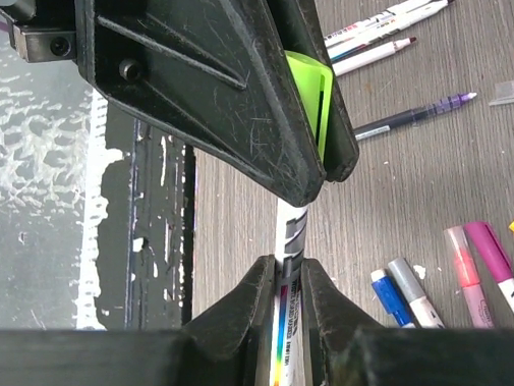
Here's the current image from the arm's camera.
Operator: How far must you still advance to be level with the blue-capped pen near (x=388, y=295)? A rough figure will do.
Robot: That'd be 50 millimeters.
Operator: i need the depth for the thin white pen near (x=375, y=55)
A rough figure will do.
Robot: Estimated at 309 millimeters.
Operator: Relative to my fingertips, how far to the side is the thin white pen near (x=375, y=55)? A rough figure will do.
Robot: My estimate is 65 millimeters to the right.
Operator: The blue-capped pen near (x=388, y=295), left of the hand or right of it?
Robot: Right, no doubt.
